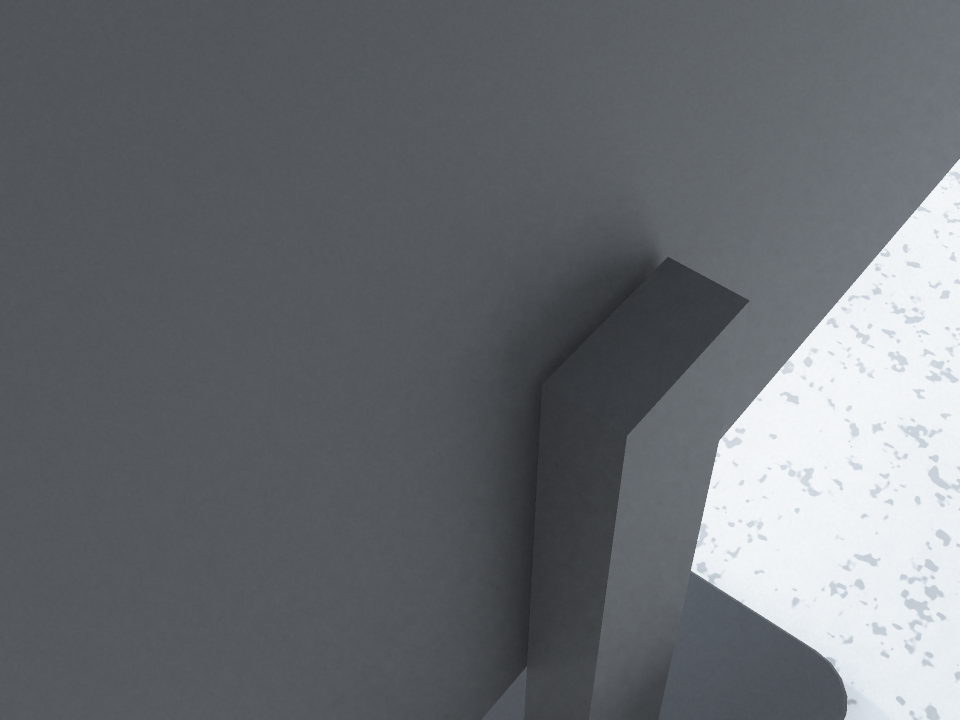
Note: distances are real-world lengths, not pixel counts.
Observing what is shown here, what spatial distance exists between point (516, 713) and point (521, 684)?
1.3cm

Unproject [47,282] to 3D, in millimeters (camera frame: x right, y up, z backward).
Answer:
(-57, 10, -184)

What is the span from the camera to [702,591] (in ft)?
2.011

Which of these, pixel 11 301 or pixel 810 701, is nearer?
pixel 11 301

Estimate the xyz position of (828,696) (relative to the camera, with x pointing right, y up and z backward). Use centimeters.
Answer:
(14.4, -13.9, -58.1)

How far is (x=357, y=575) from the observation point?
12.27 inches

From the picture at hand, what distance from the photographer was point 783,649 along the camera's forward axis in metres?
0.595

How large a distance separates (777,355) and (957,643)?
0.179 meters

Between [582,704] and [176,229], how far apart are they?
0.929ft

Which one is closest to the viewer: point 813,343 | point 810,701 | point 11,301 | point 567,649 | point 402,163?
point 11,301

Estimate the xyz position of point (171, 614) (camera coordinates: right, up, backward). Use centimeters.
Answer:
(-5.6, -4.6, -25.3)

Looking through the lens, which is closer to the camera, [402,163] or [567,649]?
[402,163]

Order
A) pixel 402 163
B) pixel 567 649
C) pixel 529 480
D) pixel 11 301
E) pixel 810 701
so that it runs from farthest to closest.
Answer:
pixel 810 701 → pixel 567 649 → pixel 529 480 → pixel 402 163 → pixel 11 301

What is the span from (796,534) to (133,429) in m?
0.476

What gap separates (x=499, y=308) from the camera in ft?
0.993

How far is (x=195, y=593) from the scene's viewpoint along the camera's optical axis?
0.257 metres

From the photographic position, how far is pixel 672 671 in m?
0.588

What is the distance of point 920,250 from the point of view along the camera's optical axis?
760mm

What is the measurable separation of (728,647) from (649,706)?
0.299 ft

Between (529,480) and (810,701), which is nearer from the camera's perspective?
(529,480)

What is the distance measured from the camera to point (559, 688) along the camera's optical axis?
0.446 metres

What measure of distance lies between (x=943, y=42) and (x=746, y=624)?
255 mm

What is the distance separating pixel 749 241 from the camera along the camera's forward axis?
0.425m
